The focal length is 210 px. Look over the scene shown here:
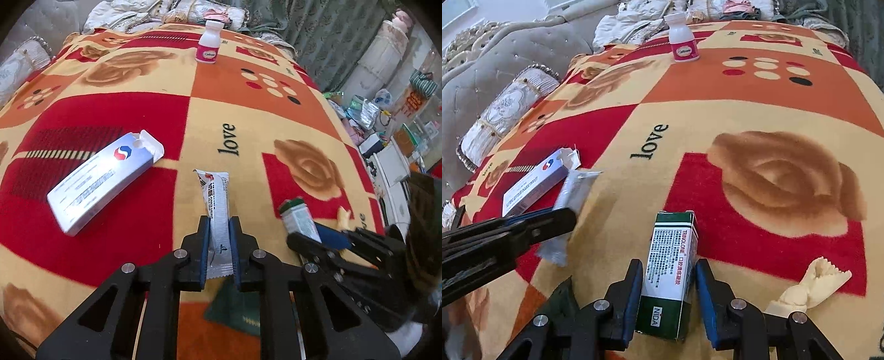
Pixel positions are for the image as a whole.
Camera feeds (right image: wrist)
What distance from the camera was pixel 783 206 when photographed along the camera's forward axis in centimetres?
12.5

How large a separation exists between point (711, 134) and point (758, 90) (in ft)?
0.348

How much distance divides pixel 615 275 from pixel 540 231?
60mm

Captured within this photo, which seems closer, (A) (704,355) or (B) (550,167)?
(A) (704,355)

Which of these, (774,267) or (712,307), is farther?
(774,267)

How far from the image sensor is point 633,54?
21.02 inches

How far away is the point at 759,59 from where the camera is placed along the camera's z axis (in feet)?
0.963

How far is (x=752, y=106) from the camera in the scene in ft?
0.671

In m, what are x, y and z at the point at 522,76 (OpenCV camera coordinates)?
(-0.749, -0.604, 0.819)

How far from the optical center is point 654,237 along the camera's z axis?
0.381 feet

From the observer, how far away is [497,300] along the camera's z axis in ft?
0.466

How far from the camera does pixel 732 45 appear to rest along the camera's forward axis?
373 millimetres

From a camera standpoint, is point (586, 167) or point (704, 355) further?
point (586, 167)

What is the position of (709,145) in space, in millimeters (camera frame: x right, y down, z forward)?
(42, -32, 182)

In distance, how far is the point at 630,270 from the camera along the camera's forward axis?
10.0cm

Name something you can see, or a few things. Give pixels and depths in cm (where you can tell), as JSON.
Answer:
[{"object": "blanket", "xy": [763, 110], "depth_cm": 19.5}, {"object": "grey headboard", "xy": [497, 60]}, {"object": "cream scrap", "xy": [809, 289], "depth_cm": 7.4}]

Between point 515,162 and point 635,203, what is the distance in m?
0.314

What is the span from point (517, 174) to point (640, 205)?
10.27 inches
